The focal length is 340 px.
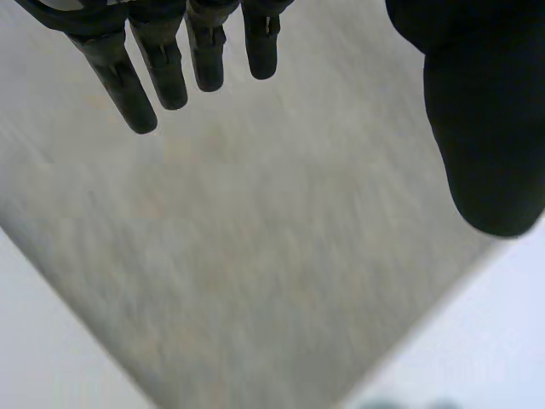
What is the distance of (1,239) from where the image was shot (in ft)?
1.549

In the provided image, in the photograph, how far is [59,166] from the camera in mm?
494

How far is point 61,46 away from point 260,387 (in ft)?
1.947

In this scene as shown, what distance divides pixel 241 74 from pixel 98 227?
1.034 feet

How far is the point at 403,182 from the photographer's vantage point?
1.673ft

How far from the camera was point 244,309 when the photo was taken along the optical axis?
1.591 feet

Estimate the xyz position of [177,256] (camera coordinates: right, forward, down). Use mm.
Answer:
(-140, 488, 72)

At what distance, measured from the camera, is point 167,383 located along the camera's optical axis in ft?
1.552

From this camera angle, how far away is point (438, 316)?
1.560 ft

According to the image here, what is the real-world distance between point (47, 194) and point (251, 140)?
313 millimetres

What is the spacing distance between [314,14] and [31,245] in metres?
0.555

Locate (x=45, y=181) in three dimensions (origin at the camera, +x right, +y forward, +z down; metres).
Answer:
(-0.338, 0.492, -0.038)

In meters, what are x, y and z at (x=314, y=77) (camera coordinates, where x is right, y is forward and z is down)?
(0.064, 0.519, -0.202)

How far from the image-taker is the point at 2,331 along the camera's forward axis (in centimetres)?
42.3

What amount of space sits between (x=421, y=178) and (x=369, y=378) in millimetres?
307

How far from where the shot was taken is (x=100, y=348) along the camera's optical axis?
449 millimetres

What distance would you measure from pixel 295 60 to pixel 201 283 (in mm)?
370

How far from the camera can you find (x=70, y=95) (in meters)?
0.504
